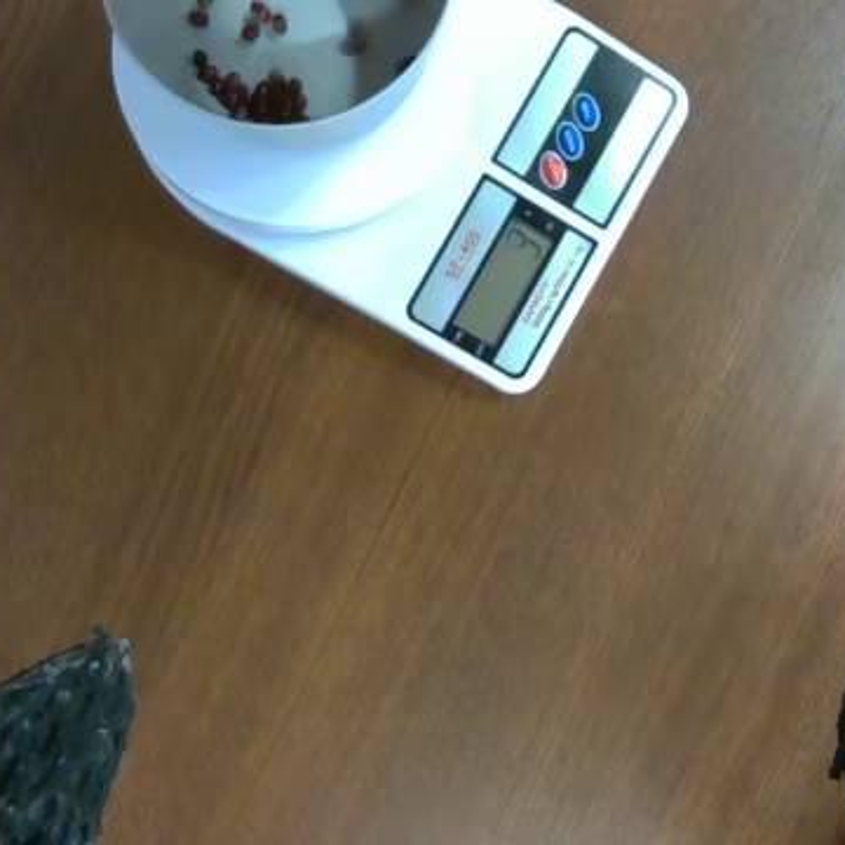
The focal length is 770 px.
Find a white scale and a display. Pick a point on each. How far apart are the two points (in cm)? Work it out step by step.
White scale: at (447, 219), depth ≈ 31.2 cm
Display: at (522, 249), depth ≈ 31.7 cm
Offset in the image plane ≈ 3.3 cm
Depth offset = 31.7 − 31.2 = 0.5 cm
Distance = √(offset in the image plane² + depth offset²) = √(3.3² + 0.5²) = 3.3 cm
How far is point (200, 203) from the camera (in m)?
0.298
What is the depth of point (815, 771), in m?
0.327
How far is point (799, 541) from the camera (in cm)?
33.1
